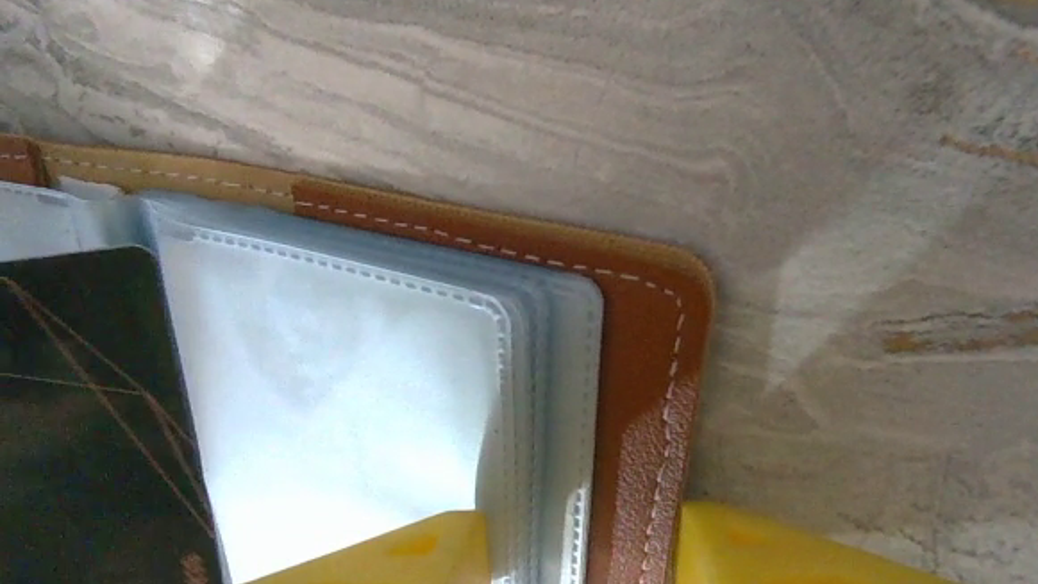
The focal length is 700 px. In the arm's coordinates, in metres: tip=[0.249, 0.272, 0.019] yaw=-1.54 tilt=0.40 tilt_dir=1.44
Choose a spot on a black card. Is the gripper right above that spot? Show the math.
Black card: at (81, 434)
Where the gripper would land: (581, 538)
Offset right in the image ~ -0.071 m
Offset up in the image ~ 0.010 m
Image right, in the arm's axes = (cos(yaw), sin(yaw)) = (cos(-1.54), sin(-1.54)) = (0.031, -1.000)
Image up, in the arm's axes = (-sin(yaw), cos(yaw)) = (1.000, 0.031)
Move = offset right * image right + offset up * image up = -0.071 * (0.031, -1.000) + 0.010 * (1.000, 0.031) = (0.008, 0.071) m
Goal = tip + move = (0.249, 0.272) + (0.008, 0.071) = (0.257, 0.343) m
Distance to move = sqrt(0.008**2 + 0.071**2) = 0.071 m
Lined up (within 0.02 m)? 0.071 >= 0.02, so no
